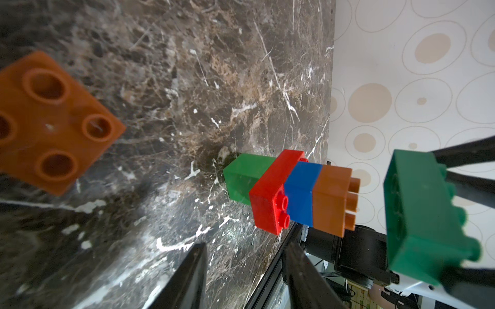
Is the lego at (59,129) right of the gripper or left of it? That's left.
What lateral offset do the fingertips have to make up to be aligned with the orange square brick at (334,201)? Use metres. My estimate is 0.055 m to the right.
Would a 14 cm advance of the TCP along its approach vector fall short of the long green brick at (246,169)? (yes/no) no
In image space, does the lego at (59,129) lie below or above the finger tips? In the photo, the lego at (59,129) is above the finger tips.
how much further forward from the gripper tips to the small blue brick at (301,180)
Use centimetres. About 3.9 cm.
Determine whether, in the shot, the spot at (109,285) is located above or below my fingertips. The spot at (109,285) appears below the fingertips in the shot.
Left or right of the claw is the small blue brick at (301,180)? Looks like right.
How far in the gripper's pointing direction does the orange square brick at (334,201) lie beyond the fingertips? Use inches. 0.9 in in the pointing direction.
